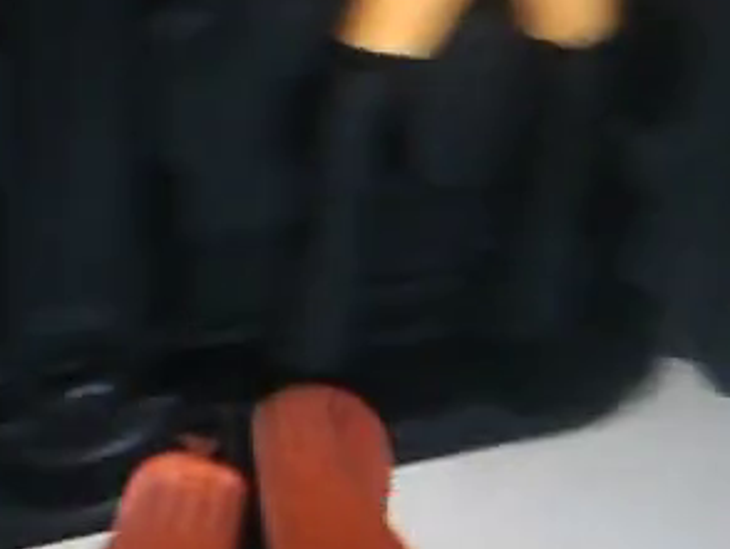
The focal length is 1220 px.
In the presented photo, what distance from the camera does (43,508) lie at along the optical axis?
0.817ft

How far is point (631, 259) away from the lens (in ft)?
0.849

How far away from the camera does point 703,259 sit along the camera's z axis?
263 mm

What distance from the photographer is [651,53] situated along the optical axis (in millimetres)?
230

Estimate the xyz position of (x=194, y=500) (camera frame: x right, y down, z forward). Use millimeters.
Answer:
(-13, 18, 96)

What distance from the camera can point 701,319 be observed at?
0.273 meters

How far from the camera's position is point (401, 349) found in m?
0.255

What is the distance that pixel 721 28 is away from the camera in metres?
0.228

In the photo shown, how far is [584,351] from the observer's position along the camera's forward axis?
0.270 m

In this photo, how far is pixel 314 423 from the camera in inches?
4.46
